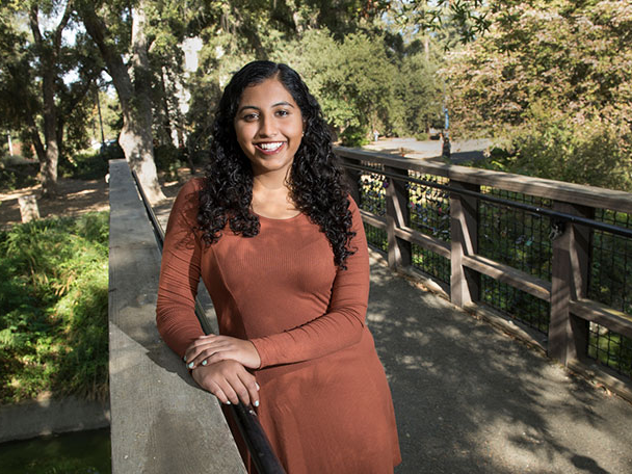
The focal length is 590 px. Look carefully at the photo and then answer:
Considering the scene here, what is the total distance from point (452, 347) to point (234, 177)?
268 centimetres

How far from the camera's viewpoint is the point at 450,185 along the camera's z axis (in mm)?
4445

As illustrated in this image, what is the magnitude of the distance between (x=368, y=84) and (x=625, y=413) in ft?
53.2

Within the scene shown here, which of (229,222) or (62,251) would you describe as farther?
(62,251)

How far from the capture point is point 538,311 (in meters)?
4.20

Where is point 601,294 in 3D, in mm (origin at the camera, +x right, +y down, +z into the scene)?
(2268, 458, 4597)

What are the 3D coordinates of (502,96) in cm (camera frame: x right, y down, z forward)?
(463, -350, 1443)

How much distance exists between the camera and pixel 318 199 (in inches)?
68.5

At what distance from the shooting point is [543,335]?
3.88 meters

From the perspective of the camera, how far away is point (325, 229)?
1.71 m

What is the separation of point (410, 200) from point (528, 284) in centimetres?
206

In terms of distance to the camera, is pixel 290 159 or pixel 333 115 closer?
pixel 290 159

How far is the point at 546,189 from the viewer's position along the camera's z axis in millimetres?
3429

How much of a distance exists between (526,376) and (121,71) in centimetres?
1542

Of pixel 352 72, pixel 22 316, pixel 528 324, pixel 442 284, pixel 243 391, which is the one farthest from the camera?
pixel 352 72

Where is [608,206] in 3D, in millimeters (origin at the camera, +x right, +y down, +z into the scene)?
(1520, -159, 3003)

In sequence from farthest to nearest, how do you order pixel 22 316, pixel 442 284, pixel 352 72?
pixel 352 72 → pixel 22 316 → pixel 442 284

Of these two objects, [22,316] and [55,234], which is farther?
[55,234]

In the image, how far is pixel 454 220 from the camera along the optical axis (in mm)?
4460

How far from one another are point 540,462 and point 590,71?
12.2m

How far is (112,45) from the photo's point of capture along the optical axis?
15171 millimetres

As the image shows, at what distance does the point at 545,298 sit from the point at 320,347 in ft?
8.16

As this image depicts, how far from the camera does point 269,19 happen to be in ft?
71.8
